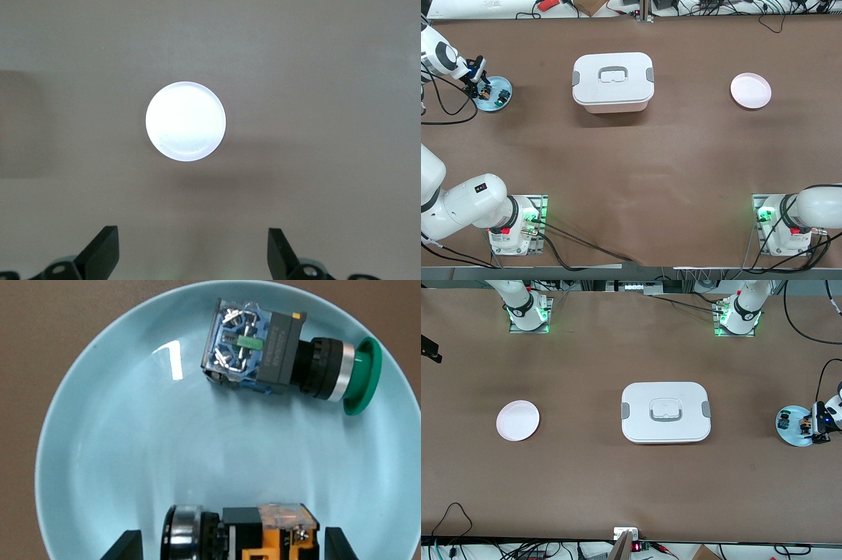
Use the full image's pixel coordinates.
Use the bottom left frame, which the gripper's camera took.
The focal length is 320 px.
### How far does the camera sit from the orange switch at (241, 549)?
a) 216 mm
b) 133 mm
b)

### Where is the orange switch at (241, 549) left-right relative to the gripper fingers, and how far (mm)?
Right 5 mm

